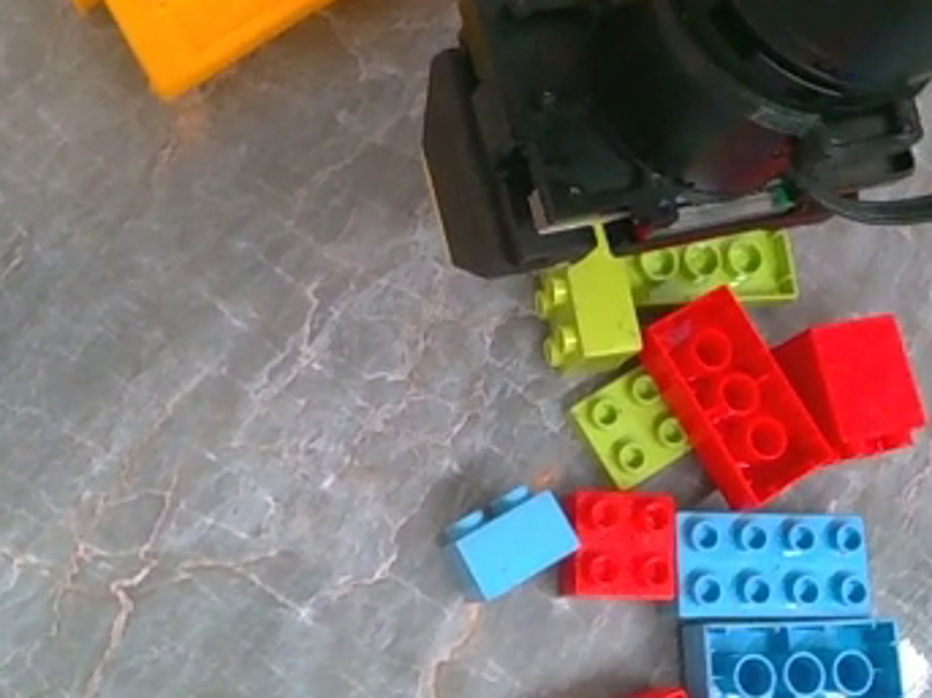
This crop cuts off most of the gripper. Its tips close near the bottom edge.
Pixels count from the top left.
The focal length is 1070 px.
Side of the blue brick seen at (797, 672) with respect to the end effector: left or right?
right
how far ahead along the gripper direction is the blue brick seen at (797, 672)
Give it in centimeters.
17.6 centimetres
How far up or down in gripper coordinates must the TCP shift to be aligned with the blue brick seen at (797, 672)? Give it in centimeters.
17.6 centimetres down
